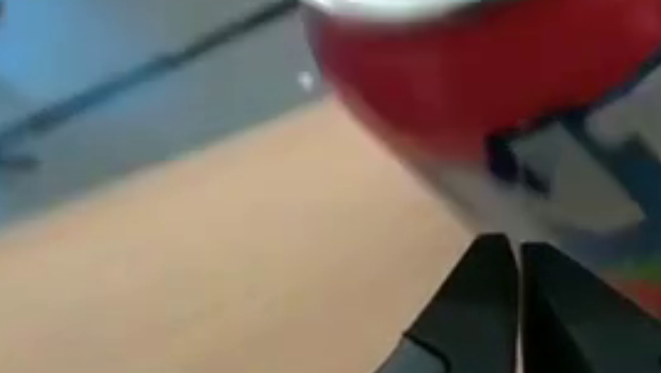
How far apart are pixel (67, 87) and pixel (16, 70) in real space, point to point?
0.34 meters
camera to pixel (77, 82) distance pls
2.44 meters
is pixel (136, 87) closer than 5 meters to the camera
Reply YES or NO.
YES
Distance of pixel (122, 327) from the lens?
0.28 meters
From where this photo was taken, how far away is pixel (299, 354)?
0.23 meters
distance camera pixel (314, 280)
0.24 meters
